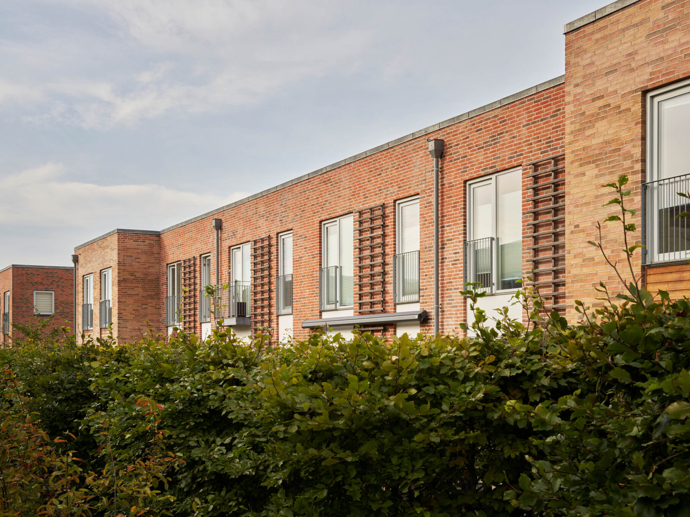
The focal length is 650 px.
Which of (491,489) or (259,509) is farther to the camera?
(259,509)

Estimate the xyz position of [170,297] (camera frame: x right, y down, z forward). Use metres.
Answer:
(-7.40, 1.65, 27.49)

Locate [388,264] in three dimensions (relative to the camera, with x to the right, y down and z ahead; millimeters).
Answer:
(1054, 146, 15683)

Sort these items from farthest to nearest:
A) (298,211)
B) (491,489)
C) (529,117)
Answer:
(298,211) > (529,117) > (491,489)

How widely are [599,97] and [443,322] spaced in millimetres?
5754

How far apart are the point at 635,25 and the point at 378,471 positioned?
337 inches

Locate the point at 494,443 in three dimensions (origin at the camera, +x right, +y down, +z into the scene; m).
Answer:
(0.81, 1.00, 3.52)

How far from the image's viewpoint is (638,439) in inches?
87.1

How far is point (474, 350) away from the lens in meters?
3.59

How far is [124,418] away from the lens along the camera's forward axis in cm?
522

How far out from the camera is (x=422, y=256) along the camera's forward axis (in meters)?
14.5

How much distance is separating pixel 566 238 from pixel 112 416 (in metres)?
7.26

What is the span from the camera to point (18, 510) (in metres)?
3.20

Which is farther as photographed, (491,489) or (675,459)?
(491,489)

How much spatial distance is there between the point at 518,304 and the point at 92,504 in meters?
9.11

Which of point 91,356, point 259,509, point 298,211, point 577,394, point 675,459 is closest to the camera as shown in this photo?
point 675,459

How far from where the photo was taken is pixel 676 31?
903 centimetres

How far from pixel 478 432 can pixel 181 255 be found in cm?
2426

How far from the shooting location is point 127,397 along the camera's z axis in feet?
20.1

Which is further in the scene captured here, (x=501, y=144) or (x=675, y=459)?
(x=501, y=144)

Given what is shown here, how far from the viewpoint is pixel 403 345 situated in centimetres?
349

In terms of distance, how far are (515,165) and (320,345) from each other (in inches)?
366

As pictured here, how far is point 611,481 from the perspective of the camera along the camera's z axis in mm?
2247
